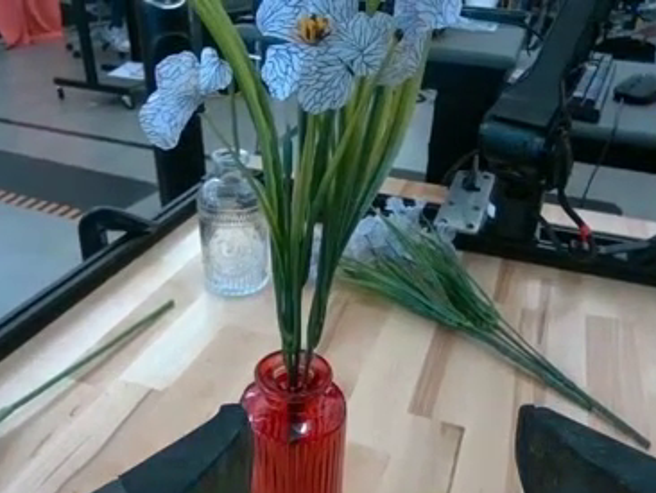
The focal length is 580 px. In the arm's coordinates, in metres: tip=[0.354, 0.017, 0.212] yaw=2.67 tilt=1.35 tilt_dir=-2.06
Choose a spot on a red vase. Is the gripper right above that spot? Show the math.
Red vase: at (293, 468)
Where the gripper would land: below the picture
Offset right in the picture ≈ -0.021 m
Offset up in the picture ≈ 0.106 m
Picture right, in the arm's axes = (cos(yaw), sin(yaw)) = (cos(2.67), sin(2.67)) = (-0.891, 0.454)
Picture up, in the arm's axes = (-sin(yaw), cos(yaw)) = (-0.454, -0.891)
Move = offset right × picture right + offset up × picture up = -0.021 × (-0.891, 0.454) + 0.106 × (-0.454, -0.891) = (-0.029, -0.104) m
Target = tip + move = (0.354, 0.017) + (-0.029, -0.104) = (0.325, -0.087) m
Distance to move = √((-0.029)² + (-0.104)²) = 0.108 m
Lined up (within 0.02 m)? 0.108 ≥ 0.02, so no
